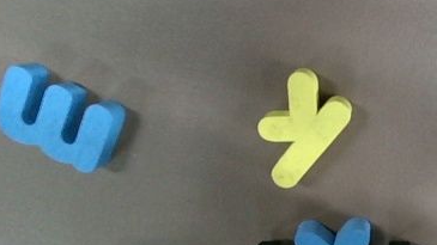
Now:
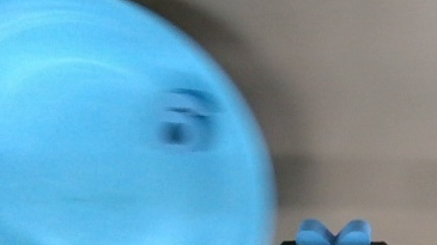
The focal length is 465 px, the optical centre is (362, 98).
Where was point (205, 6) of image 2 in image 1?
out of view
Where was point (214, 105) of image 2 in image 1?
out of view
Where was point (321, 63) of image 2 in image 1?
out of view
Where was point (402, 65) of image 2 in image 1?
out of view
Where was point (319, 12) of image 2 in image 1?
out of view
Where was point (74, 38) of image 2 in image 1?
out of view
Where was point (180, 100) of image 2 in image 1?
out of view
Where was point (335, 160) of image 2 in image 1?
out of view
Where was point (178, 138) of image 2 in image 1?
out of view
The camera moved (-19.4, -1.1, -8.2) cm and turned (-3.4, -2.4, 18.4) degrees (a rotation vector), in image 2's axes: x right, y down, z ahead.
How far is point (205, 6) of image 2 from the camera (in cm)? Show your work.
Match in image 1: out of view, so can't triangulate
Depth by eye ≈ 21.9 cm
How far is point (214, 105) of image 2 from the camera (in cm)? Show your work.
Match in image 1: out of view, so can't triangulate
Depth by eye ≈ 22.2 cm
